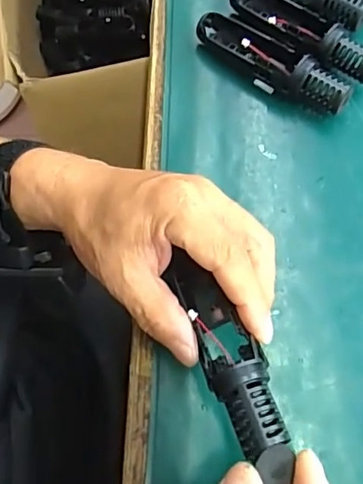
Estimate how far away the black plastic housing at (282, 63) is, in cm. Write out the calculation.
Endpoints: (196, 25), (346, 102)
Physical size ~ 12.1 cm
Apparent size = sqrt((346 - 196)**2 + (102 - 25)**2) = 169 px
Focal length ~ 520 px
Depth = focal length * physical size / apparent size = 520 * 12.1 / 169 = 37.2 cm
